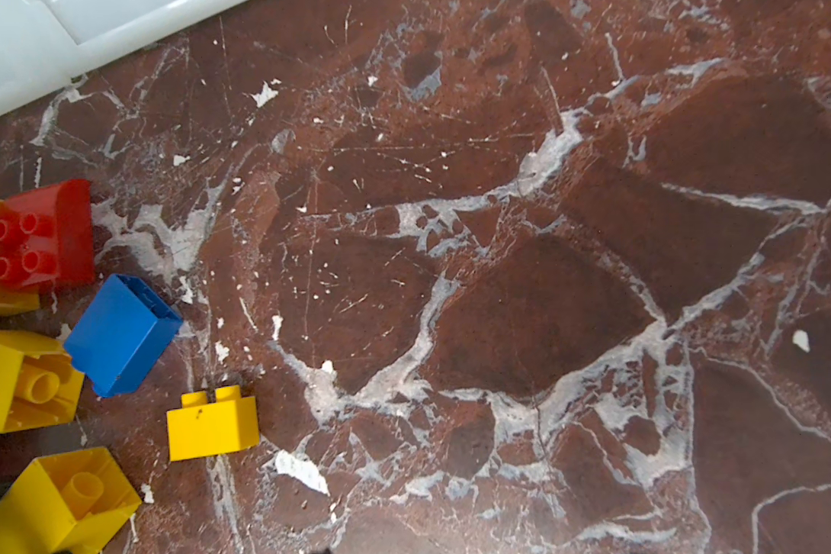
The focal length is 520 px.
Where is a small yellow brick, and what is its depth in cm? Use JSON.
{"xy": [213, 426], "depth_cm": 21.0}
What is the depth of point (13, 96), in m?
0.224
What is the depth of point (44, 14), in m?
0.206
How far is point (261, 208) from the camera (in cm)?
23.3
